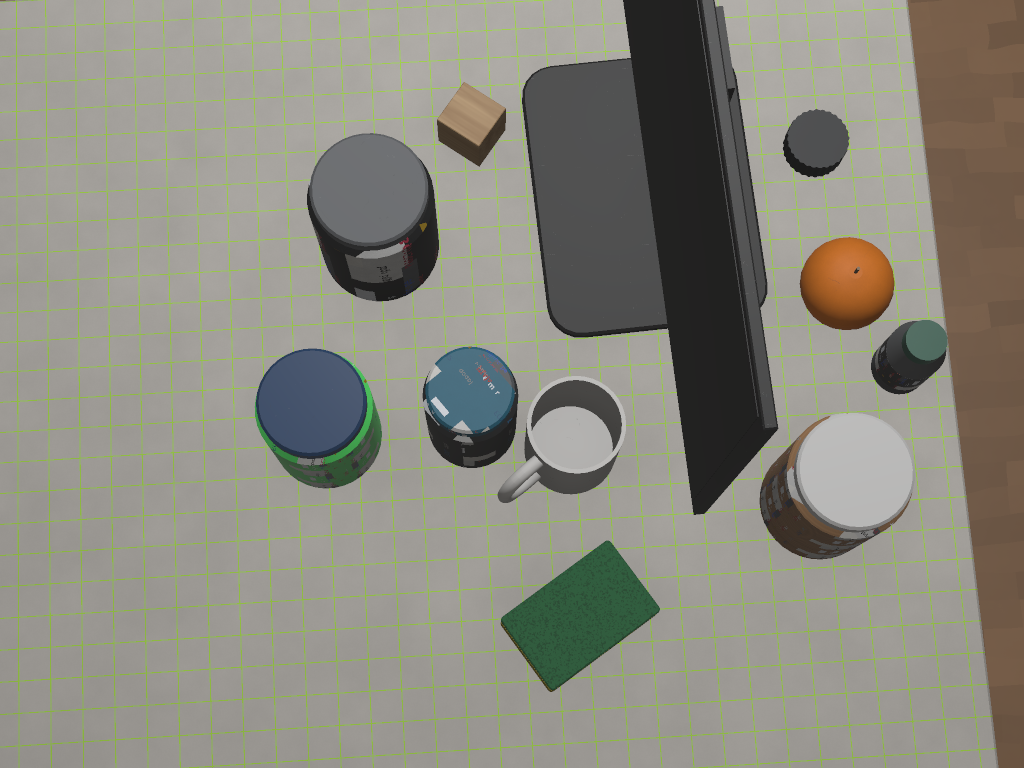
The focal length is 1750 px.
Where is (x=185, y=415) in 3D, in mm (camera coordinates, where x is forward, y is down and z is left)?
(1322, 24, 247)

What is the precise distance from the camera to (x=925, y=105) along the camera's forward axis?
7.224 ft

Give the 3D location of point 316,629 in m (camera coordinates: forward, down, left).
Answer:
(1.289, 0.181, 0.144)

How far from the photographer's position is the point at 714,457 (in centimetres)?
110.4

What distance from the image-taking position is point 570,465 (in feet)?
4.308

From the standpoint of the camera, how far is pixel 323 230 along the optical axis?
1222mm

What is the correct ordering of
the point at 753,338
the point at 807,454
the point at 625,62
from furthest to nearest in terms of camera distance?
the point at 625,62
the point at 807,454
the point at 753,338

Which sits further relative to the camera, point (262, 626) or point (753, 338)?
point (262, 626)

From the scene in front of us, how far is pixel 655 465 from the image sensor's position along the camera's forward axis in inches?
51.89

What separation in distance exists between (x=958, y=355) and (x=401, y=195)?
111.7 centimetres

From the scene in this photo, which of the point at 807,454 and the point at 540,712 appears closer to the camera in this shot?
the point at 807,454

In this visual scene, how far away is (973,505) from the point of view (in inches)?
82.49

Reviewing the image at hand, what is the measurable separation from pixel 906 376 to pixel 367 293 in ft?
1.326

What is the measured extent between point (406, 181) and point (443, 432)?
176 mm

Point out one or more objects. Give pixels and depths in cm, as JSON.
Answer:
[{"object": "cap", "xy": [815, 143], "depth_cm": 135.1}, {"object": "bottle", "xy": [909, 356], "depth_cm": 125.5}]

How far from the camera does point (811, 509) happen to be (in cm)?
116.5

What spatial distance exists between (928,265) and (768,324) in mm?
134

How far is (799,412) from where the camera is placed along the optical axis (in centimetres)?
132.8
